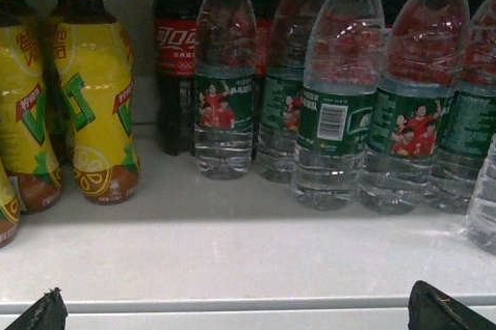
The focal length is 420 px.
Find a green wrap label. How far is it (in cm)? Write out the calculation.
Pixel: (334, 128)
Endpoints: (301, 118), (368, 126)
Apparent span = sqrt((368 - 301)^2 + (126 - 118)^2) = 67 px
True span ≈ 5.8 cm
Distance = focal length * true span / apparent span = 420 * 5.8 / 67 = 36.4 cm
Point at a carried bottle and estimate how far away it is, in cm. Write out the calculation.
Pixel: (428, 34)
Endpoints: (383, 75), (453, 91)
Apparent span = sqrt((453 - 383)^2 + (91 - 75)^2) = 72 px
True span ≈ 5.6 cm
Distance = focal length * true span / apparent span = 420 * 5.6 / 72 = 32.7 cm
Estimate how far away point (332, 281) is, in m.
0.323
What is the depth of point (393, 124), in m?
0.362
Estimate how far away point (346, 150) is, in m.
0.377
